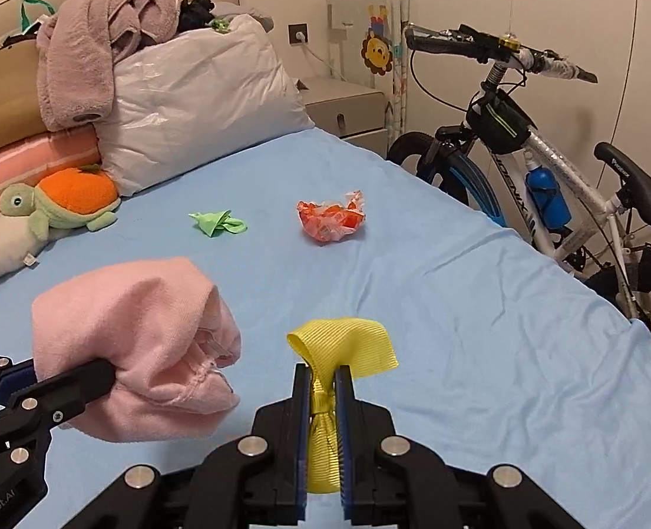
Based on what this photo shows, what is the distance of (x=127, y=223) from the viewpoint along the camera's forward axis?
1.921 feet

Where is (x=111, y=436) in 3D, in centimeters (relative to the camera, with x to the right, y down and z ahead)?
(-10.4, 8.1, 13.8)

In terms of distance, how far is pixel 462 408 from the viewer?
0.309m

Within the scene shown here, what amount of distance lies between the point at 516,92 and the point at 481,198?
1.460 ft

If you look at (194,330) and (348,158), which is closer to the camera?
(194,330)

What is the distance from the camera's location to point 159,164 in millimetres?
655

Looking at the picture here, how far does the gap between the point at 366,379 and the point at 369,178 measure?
0.422 metres

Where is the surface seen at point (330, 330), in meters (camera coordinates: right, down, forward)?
(0.002, 0.023, 0.125)

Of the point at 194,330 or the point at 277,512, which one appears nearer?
the point at 277,512

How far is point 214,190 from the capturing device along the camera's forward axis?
65.3cm

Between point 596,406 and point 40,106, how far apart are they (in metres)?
0.965

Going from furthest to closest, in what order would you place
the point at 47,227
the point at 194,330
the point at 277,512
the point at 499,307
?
the point at 47,227 → the point at 499,307 → the point at 194,330 → the point at 277,512

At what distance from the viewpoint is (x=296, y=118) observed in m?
0.844

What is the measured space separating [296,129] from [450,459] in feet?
2.636

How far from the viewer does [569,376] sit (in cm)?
32.1

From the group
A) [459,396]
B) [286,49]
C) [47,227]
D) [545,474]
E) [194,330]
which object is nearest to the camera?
[194,330]

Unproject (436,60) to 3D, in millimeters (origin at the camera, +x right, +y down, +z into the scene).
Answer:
(409, -762, 1150)

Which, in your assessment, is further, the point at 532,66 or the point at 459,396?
the point at 532,66

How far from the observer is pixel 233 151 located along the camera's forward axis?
0.768 metres

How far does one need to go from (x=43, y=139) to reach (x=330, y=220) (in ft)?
2.023

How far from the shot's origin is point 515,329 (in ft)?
1.242

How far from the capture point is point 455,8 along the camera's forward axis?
0.958 meters

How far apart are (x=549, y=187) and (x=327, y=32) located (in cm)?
121.1
